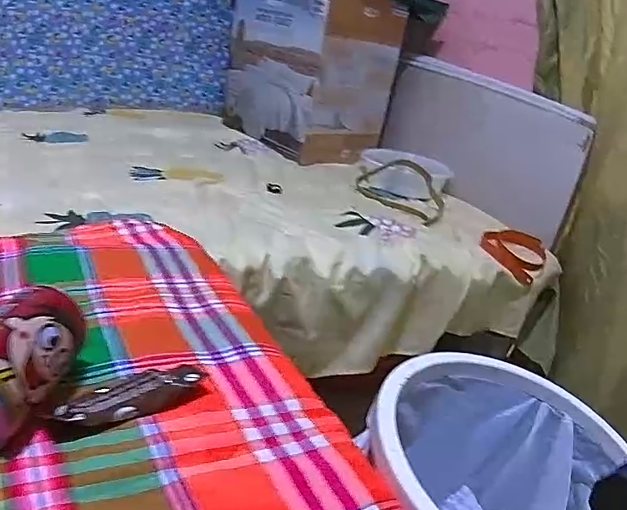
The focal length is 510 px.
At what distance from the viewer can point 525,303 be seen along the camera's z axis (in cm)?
100.1

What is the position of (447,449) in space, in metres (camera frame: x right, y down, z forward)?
(0.114, 0.154, 0.394)

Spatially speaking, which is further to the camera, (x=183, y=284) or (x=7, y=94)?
(x=7, y=94)

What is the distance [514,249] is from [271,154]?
2.130ft

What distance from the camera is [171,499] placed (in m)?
0.20

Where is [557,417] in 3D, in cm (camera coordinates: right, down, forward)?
(21.4, 12.5, 39.2)

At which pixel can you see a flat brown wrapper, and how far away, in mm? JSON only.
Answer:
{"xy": [126, 395], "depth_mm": 244}

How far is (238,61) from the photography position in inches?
57.51

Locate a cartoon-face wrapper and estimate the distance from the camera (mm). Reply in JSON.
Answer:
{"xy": [26, 353], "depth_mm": 207}

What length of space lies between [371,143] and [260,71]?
379mm

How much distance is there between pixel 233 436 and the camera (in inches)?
9.81

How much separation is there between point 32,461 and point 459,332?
34.14 inches

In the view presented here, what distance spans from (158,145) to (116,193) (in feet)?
1.36

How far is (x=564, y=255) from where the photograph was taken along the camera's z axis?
112.1cm

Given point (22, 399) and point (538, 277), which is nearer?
point (22, 399)

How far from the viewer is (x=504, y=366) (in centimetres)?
40.9

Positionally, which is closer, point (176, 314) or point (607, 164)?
point (176, 314)

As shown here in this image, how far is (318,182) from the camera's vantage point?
3.735 feet

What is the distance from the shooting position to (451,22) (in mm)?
1418
